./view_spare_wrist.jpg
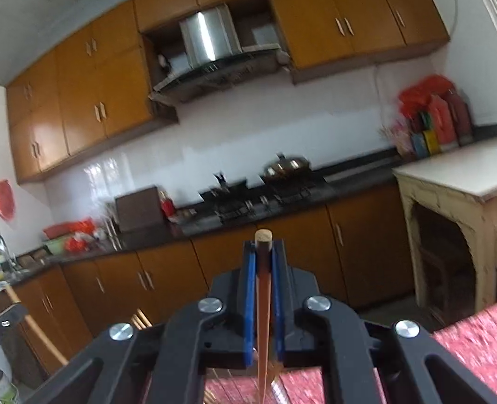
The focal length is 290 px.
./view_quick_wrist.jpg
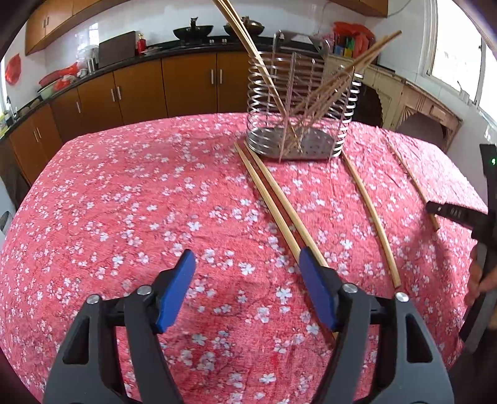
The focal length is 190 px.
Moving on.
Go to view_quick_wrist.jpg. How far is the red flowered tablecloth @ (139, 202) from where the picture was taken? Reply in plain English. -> Maybe 0.6 feet.
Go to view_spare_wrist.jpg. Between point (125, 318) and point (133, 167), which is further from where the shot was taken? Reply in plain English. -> The more distant is point (133, 167).
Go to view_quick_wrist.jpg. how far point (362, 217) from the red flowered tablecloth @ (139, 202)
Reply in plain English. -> Just about 0.8 feet.
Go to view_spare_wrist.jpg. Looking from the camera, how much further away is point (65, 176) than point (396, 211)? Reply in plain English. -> Roughly 3.0 feet.
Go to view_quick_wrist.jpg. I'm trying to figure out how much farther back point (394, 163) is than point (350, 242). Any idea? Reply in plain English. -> 0.4 feet behind.
